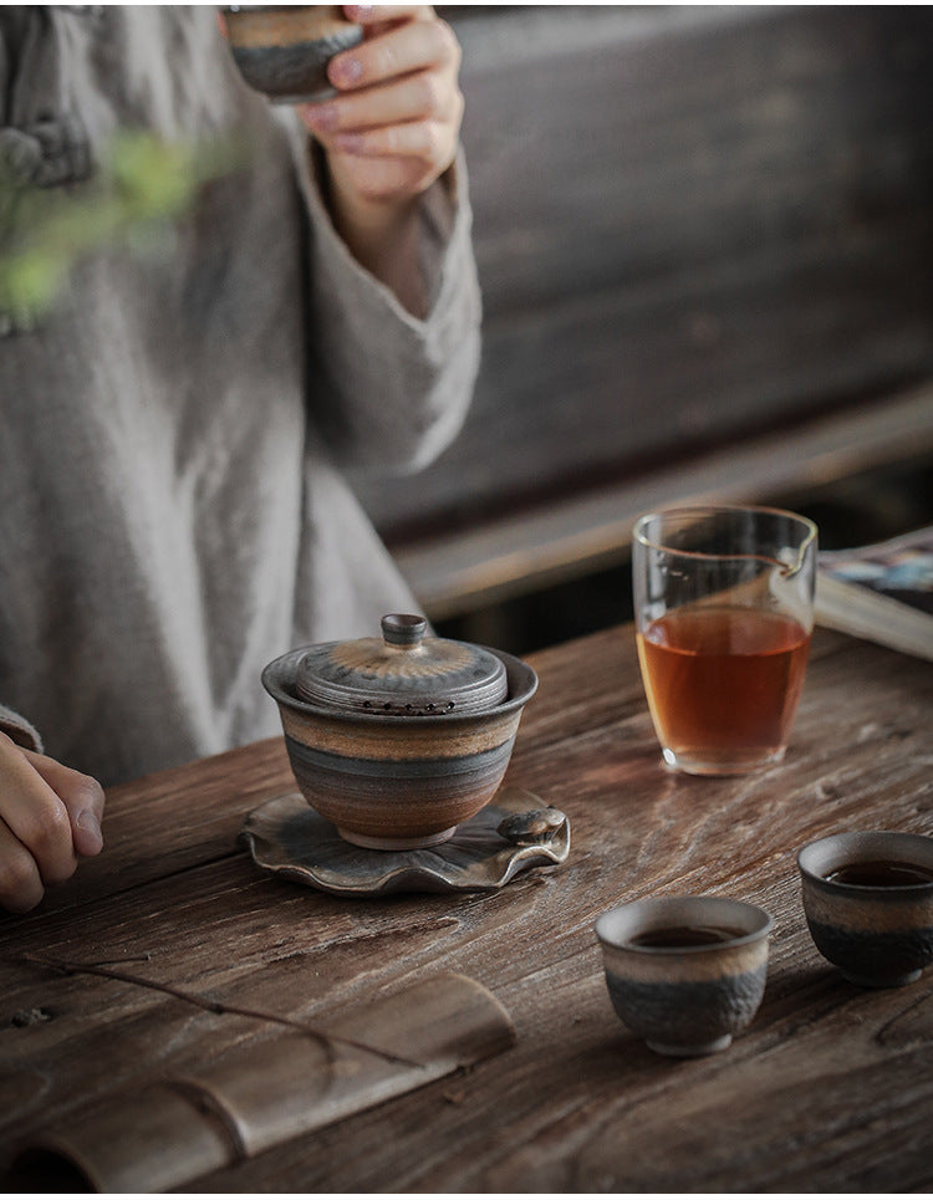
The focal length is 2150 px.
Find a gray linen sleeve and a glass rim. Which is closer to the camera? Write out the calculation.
Gray linen sleeve: at (383, 342), depth ≈ 112.0 cm
Glass rim: at (719, 509), depth ≈ 93.6 cm
Compare the depths: 93.6 < 112.0
Answer: glass rim
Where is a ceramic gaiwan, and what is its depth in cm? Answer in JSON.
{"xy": [399, 730], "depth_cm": 77.2}
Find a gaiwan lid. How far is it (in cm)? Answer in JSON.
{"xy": [402, 673], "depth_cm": 78.6}
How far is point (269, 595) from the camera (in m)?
1.177
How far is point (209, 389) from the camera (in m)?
1.154
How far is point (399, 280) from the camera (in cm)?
111.5
